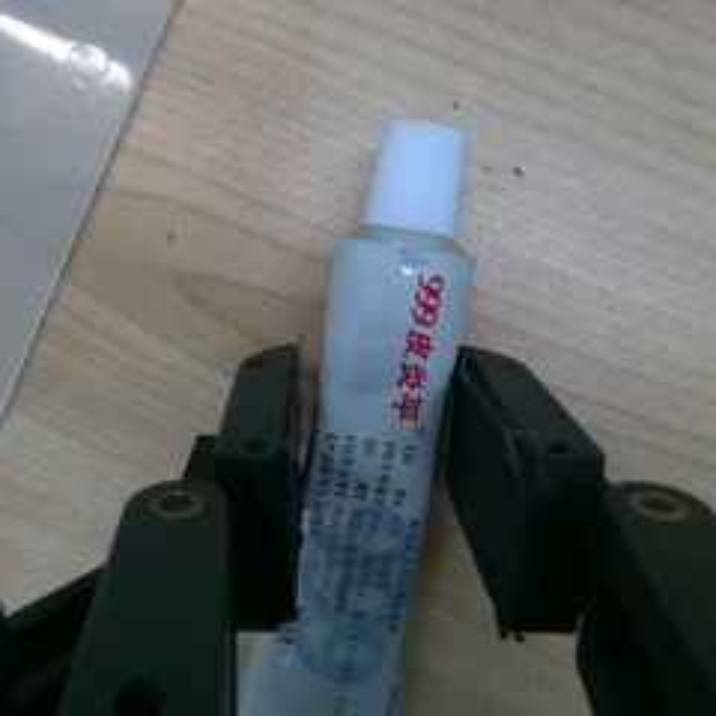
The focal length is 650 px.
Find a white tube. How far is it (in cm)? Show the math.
Position in the image: (329, 663)
Edges: (318, 415), (441, 437)
Size in pixels = √((441 - 318)² + (437 - 415)²) = 125 px
Actual size ≈ 1.7 cm
Depth = focal length × actual size / size in pixels = 650 × 1.7 / 125 = 8.8 cm
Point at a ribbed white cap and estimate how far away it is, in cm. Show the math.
Position in the image: (416, 183)
Edges: (409, 228), (425, 122)
Size in pixels = √((425 - 409)² + (228 - 122)²) = 107 px
Actual size ≈ 1.4 cm
Depth = focal length × actual size / size in pixels = 650 × 1.4 / 107 = 8.5 cm
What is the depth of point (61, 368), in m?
0.119
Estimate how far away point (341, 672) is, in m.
0.089
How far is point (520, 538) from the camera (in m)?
0.072
